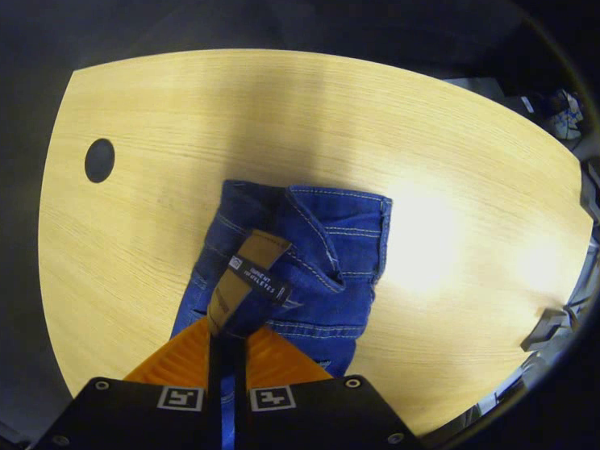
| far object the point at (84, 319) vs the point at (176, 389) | The point at (84, 319) |
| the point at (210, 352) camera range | 96 mm |
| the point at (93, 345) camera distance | 245 mm |
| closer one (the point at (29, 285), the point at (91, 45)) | The point at (91, 45) |
